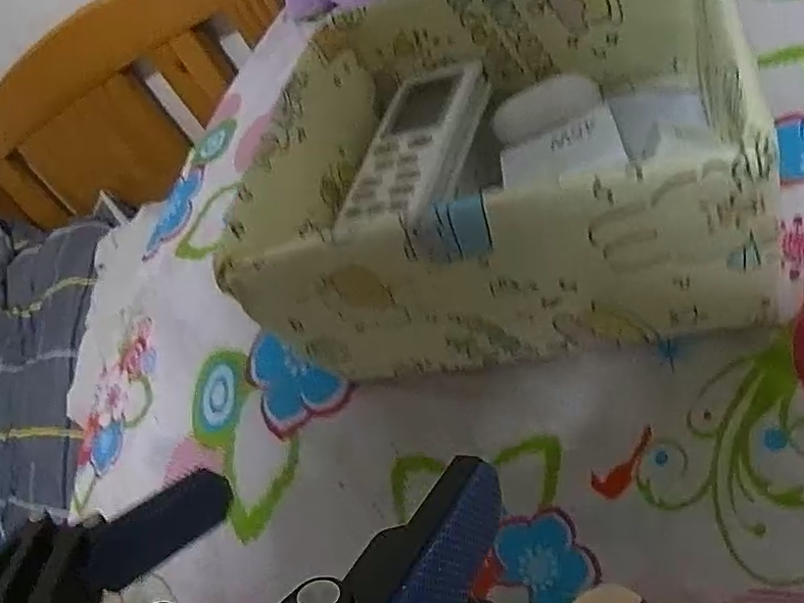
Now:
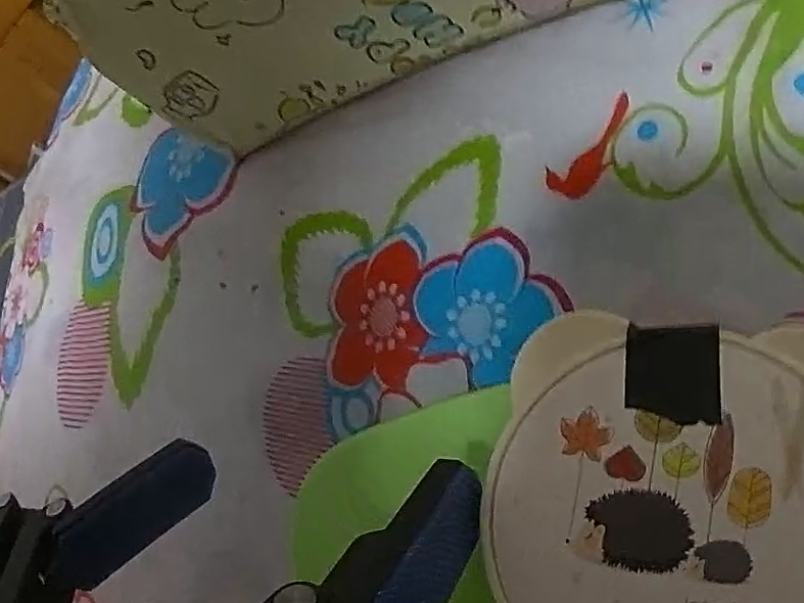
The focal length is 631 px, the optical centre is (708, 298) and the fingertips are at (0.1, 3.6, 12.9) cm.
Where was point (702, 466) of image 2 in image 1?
out of view
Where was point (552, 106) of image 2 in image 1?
[599, 424]
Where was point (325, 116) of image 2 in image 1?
[428, 378]
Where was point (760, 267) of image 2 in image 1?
[721, 564]
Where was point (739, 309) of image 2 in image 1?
[703, 589]
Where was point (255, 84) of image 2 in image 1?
[379, 354]
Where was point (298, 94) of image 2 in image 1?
[411, 364]
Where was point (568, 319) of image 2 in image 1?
[604, 589]
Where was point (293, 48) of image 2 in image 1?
[412, 342]
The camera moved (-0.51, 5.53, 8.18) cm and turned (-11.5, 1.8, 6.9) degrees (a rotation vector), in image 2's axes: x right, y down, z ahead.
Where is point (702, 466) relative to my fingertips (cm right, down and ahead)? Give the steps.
Match in image 1: out of view, so can't triangulate
Depth by eye ≈ 10.8 cm
Right of the camera = (x - centre x) * depth / focal length = (702 - 708) * 10.8 / 631 = -0.1 cm
Down from the camera = (y - centre y) * depth / focal length = (466 - 298) * 10.8 / 631 = 2.9 cm
From the fingertips = (right, down, depth) - fingertips = (-0.1, 2.9, 10.8) - (0.1, 3.6, 12.9) = (-0.2, -0.7, -2.1) cm
Is that point where the fingertips would close? maybe
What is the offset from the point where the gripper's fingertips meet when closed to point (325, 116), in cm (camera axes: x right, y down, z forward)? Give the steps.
Match in image 1: (428, 378)
Lens distortion: too large to triangulate
Depth by eye ≈ 16.9 cm
Right of the camera ≈ -12.3 cm
Down from the camera ≈ -5.8 cm
From the fingertips = (right, down, depth) - fingertips = (-12.3, -5.8, 16.9) - (0.1, 3.6, 12.9) = (-12.4, -9.4, 4.0) cm
Is that point where the fingertips would close? no
